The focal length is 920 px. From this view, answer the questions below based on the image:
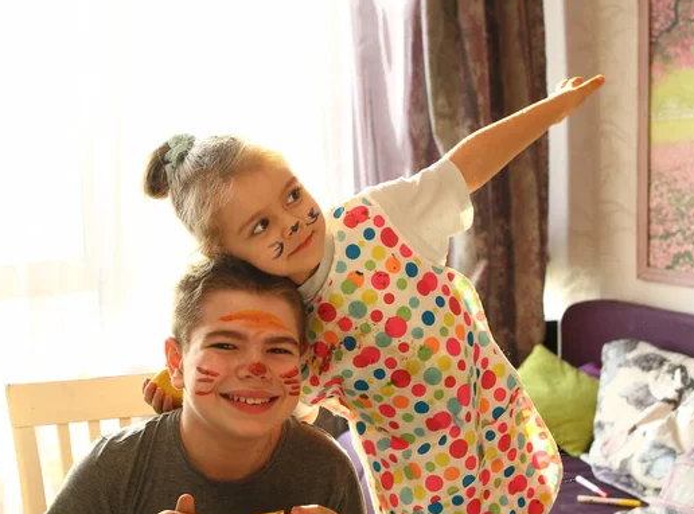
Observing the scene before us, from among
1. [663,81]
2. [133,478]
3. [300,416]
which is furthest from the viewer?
[663,81]

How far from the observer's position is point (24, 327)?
298cm

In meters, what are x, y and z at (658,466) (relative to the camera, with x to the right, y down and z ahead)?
(0.81, 0.55, 2.39)

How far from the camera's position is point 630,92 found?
122 inches

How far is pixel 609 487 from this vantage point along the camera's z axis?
8.35 ft

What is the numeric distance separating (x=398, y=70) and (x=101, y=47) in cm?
102

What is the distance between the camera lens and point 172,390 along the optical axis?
4.87ft

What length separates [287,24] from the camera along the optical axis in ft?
10.4

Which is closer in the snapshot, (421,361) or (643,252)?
(421,361)

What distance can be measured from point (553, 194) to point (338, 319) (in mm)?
2232

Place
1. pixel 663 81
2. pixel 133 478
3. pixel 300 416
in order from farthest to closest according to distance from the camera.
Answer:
pixel 663 81, pixel 300 416, pixel 133 478

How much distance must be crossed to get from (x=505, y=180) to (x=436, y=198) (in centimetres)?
179

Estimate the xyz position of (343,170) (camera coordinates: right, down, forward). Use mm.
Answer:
(-12, -308, 3287)

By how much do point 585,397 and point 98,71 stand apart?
1.86 meters

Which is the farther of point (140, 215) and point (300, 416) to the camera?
point (140, 215)

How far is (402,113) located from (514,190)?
0.49 metres

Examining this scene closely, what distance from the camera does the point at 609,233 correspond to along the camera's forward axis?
3268mm

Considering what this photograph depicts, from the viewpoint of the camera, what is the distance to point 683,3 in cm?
280

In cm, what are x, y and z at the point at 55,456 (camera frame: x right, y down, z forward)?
(-94, 65, 300)

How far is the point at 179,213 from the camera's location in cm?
142

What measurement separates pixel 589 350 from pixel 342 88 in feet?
4.11

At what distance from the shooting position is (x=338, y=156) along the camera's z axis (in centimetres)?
327

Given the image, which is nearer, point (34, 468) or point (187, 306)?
point (187, 306)
